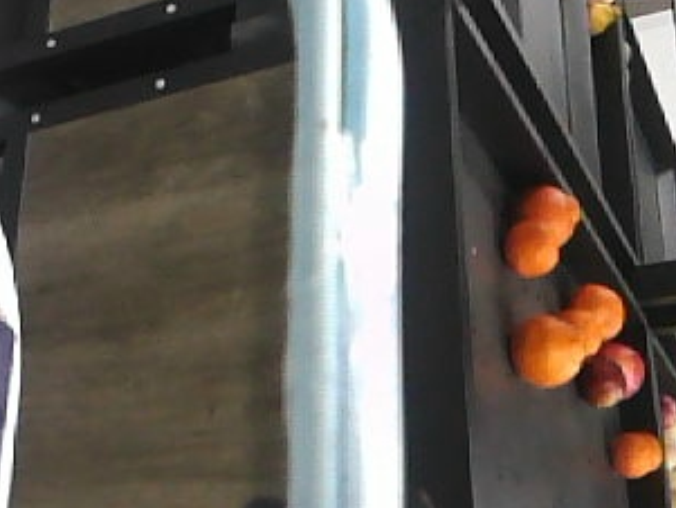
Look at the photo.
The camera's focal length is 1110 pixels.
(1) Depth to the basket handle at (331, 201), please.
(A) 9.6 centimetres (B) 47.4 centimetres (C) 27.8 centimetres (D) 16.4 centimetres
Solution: A
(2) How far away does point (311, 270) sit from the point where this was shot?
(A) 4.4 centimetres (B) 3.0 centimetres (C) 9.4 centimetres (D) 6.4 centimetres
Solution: C
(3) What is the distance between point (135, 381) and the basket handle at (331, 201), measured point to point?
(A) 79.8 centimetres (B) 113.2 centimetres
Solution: B
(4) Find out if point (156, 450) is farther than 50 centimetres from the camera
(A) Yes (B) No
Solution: A
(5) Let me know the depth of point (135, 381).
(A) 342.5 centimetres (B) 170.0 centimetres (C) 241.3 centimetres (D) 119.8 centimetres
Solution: D
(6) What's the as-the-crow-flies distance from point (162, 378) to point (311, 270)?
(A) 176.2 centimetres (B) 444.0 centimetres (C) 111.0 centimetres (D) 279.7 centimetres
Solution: C
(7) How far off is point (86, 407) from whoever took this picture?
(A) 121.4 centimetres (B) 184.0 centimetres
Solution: A
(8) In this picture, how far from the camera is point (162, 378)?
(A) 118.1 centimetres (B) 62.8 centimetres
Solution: A
